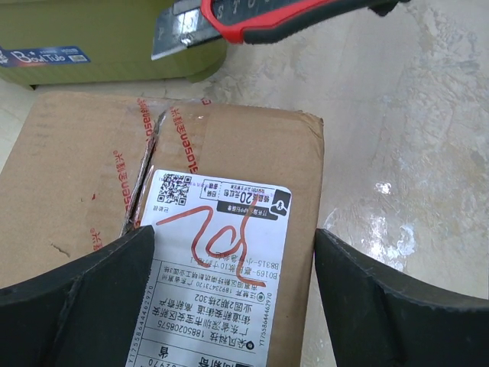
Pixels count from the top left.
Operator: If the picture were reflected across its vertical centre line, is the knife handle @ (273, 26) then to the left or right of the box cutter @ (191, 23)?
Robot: left
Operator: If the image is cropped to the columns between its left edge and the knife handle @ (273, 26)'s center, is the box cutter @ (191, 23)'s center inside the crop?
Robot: yes
